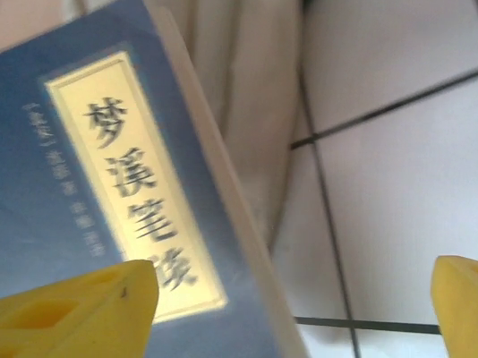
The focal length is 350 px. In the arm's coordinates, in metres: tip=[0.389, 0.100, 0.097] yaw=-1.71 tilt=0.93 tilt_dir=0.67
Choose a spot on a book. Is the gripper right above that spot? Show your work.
Book: pixel (98, 169)
Spot straight below the gripper: (431, 240)
Gap right in the image ≈ -0.061 m
Gap up in the image ≈ 0.031 m
Image right, in the arm's axes = (cos(yaw), sin(yaw)) = (cos(-1.71), sin(-1.71)) = (-0.139, -0.990)
Image up, in the arm's axes = (-sin(yaw), cos(yaw)) = (0.990, -0.139)
Move = gap right × image right + gap up × image up = -0.061 × (-0.139, -0.990) + 0.031 × (0.990, -0.139) = (0.039, 0.056) m
Target = tip + move = (0.389, 0.100) + (0.039, 0.056) = (0.428, 0.156) m
Distance to move = √(0.039² + 0.056²) = 0.068 m
Lined up (within 0.02 m)? 0.068 ≥ 0.02, so no
